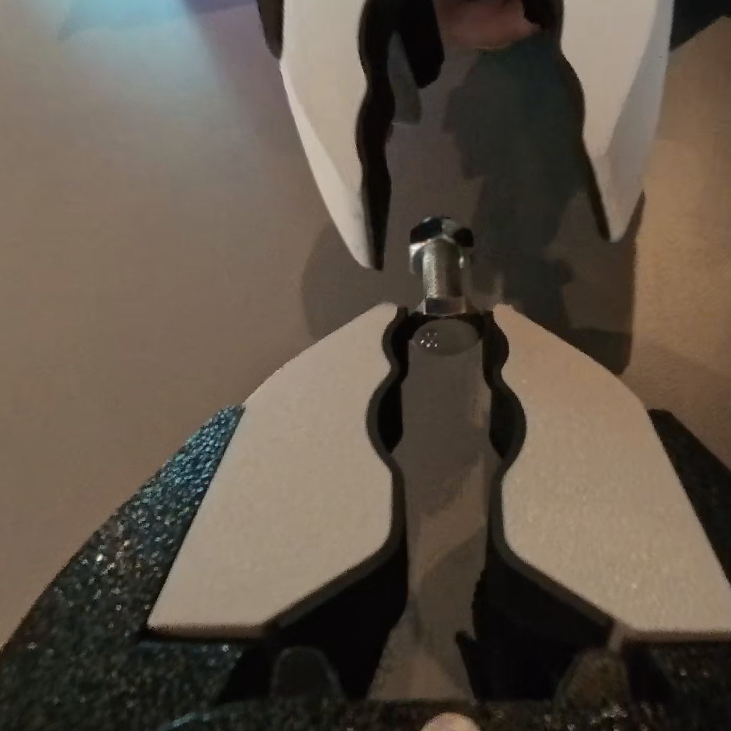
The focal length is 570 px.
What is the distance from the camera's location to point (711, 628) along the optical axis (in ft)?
0.193

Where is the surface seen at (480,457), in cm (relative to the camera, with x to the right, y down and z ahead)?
(3.4, 2.5, 15.6)

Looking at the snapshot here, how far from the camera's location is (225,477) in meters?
0.086

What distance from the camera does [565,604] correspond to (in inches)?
2.52

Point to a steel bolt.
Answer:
(439, 279)

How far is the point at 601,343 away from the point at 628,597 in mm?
105

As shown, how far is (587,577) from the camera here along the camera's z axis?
0.217 feet

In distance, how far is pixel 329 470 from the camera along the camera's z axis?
3.34 inches

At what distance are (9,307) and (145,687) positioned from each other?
0.230 m

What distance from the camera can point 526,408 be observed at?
0.303 ft

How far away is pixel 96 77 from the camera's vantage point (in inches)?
12.14

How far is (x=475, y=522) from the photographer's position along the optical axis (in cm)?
14.9

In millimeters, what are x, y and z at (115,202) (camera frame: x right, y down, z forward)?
(-101, -69, 259)

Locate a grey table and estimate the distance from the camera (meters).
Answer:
[22, 334], 0.243 meters
